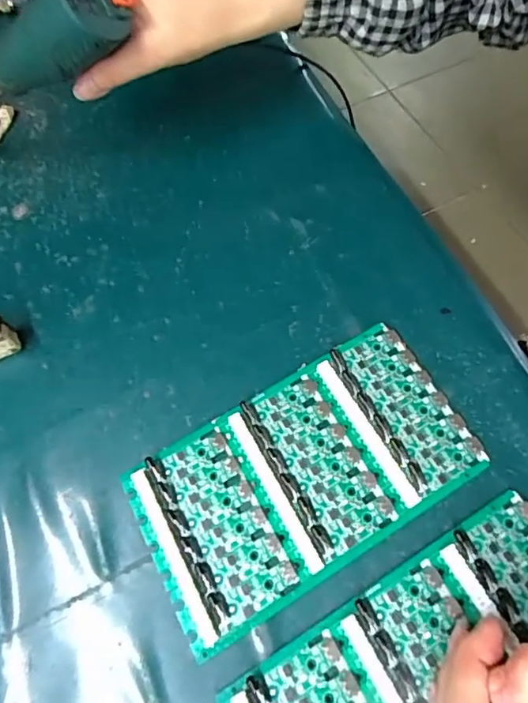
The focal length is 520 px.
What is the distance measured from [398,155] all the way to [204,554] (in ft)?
3.81

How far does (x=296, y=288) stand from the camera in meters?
0.36

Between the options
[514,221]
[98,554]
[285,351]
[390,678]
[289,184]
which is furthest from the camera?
[514,221]

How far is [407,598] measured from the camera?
28.5cm

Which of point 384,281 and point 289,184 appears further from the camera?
point 289,184

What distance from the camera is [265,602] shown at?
0.951 feet

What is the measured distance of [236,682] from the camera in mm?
278

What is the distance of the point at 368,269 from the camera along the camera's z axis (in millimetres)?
360

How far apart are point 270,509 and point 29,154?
1.090 feet

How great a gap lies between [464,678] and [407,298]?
209 mm

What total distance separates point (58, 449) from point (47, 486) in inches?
0.84

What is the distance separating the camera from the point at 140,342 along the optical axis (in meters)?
0.35

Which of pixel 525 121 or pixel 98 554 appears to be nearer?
pixel 98 554

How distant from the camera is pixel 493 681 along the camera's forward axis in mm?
230

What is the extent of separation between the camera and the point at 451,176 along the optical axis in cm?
124.6

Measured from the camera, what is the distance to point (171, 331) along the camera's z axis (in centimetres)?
35.6

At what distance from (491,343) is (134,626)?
262mm

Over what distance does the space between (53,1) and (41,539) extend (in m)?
0.30

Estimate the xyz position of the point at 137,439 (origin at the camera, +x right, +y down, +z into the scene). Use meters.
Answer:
(-0.075, 0.052, 0.329)

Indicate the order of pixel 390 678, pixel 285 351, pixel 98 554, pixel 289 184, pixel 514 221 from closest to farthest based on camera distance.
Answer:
pixel 390 678 → pixel 98 554 → pixel 285 351 → pixel 289 184 → pixel 514 221

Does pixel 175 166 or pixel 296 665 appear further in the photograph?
pixel 175 166

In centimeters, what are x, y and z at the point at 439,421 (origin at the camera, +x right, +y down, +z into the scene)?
(10.6, 4.1, 31.6)

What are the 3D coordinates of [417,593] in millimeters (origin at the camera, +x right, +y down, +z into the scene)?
(81, 125, 285)
